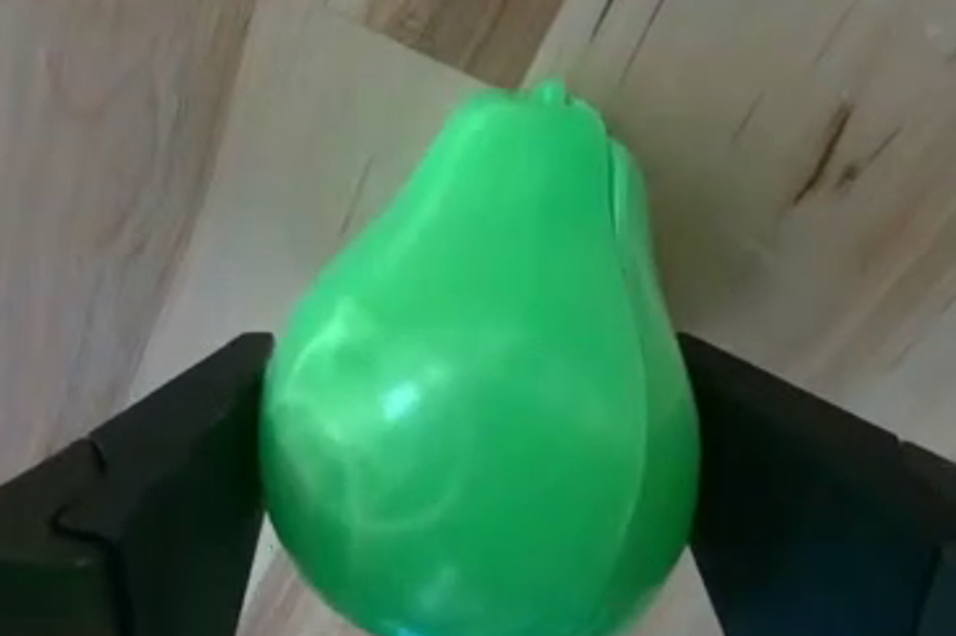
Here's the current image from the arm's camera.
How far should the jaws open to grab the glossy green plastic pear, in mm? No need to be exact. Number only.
45
